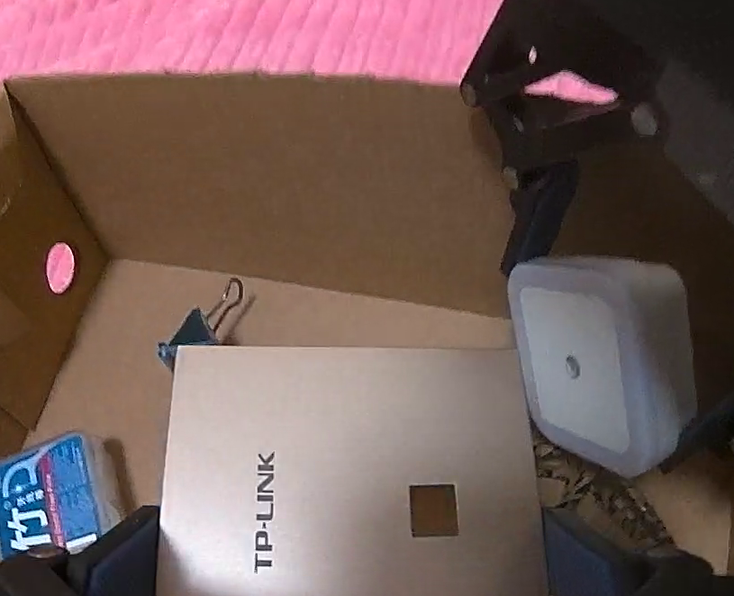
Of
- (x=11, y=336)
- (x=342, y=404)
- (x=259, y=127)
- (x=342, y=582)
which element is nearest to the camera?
(x=342, y=582)

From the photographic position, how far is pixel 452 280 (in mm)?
286

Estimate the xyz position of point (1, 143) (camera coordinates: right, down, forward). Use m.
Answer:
(-0.150, -0.067, 0.245)

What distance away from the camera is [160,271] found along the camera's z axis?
1.099ft

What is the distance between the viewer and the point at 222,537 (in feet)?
0.439

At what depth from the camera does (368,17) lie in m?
0.429

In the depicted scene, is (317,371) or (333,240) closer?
(317,371)

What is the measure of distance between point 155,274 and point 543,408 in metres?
0.211

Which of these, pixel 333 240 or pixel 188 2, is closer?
pixel 333 240

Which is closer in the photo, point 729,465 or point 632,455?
point 632,455

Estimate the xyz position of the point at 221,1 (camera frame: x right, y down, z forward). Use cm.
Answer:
(-10.7, -22.4, 46.2)

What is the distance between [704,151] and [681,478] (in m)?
0.171

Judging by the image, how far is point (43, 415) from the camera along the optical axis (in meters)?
0.296

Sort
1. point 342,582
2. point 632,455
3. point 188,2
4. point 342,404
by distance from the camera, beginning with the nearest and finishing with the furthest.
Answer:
point 342,582
point 342,404
point 632,455
point 188,2

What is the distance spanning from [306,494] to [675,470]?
17.9 cm

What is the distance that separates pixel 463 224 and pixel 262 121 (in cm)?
8.4

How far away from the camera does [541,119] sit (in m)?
0.179

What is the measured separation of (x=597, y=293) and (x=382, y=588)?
0.098 meters

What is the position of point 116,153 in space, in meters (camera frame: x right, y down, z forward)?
(-0.107, -0.064, 0.271)

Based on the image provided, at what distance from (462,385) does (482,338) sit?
0.138 metres

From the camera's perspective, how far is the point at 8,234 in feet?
0.853

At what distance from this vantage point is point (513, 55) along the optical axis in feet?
0.551

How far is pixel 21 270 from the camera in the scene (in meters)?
0.273
